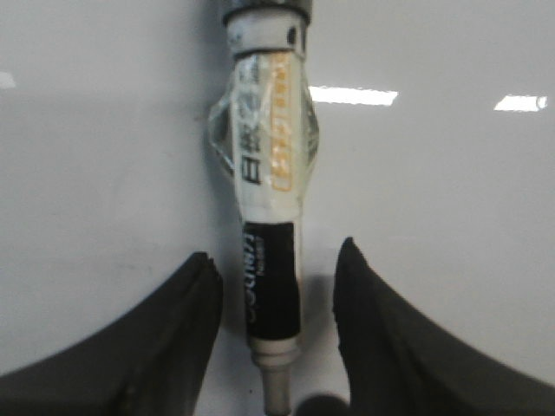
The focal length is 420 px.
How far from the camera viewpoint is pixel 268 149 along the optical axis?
4.01 inches

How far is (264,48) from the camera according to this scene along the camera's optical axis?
98 mm

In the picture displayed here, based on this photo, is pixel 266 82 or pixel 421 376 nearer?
pixel 421 376

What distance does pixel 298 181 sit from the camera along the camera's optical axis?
10.5cm

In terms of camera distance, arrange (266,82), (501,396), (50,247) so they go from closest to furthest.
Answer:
(501,396)
(266,82)
(50,247)

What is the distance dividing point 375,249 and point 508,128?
0.179 feet

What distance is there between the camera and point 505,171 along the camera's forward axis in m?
0.13

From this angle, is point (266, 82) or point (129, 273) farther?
point (129, 273)

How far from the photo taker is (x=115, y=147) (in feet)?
0.39

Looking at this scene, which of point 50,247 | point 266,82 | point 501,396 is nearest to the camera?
point 501,396

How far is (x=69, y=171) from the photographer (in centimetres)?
11.9

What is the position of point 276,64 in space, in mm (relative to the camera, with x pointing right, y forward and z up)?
(0, 100, 29)

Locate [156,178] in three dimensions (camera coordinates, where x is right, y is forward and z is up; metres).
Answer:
(-0.035, 0.122, 0.003)

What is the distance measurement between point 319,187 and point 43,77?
0.268 ft

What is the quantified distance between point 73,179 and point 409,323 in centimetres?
9.5

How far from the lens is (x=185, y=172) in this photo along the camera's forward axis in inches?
4.82

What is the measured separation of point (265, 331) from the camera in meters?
0.11

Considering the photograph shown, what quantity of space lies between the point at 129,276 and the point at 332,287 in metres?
0.06

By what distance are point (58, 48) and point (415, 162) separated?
0.11 meters

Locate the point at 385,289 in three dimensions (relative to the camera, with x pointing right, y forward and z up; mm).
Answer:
(25, 101, -24)

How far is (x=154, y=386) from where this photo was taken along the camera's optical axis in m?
0.07

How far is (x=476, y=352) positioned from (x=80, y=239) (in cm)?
10.4
